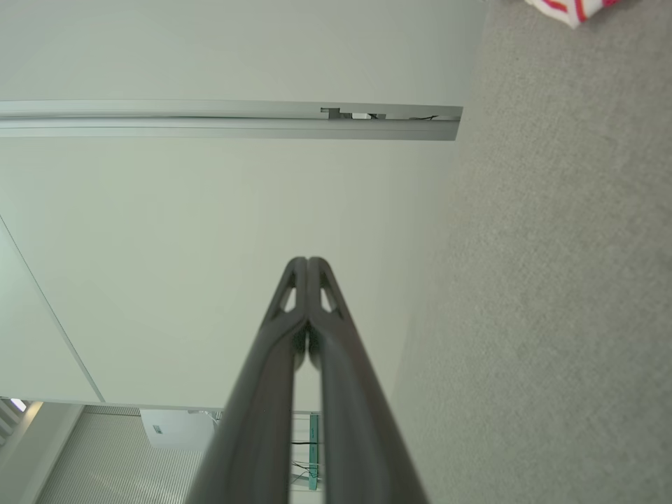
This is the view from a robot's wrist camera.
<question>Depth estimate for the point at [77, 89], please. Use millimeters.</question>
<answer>581 mm.</answer>
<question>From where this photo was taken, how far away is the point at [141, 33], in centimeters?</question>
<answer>About 53.7 cm.</answer>
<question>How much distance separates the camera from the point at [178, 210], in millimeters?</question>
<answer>Estimated at 738 mm.</answer>
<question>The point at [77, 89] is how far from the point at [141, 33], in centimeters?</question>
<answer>About 16.9 cm apart.</answer>
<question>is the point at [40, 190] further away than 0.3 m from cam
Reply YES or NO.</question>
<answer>YES</answer>
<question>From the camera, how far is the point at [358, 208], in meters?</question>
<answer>0.752 m, roughly.</answer>
